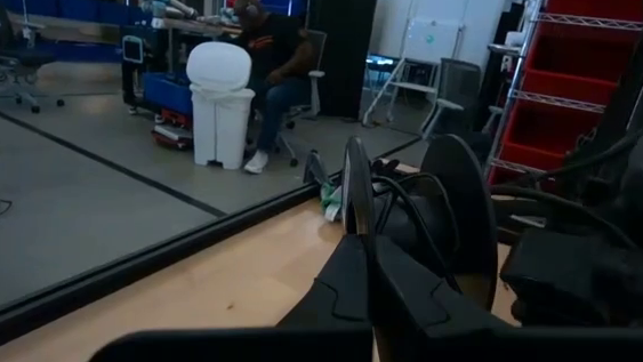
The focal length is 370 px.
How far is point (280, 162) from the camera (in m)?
3.138
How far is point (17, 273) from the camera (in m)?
1.434
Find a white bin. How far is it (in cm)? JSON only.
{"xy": [219, 106], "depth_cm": 267.5}
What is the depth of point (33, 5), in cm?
380.7
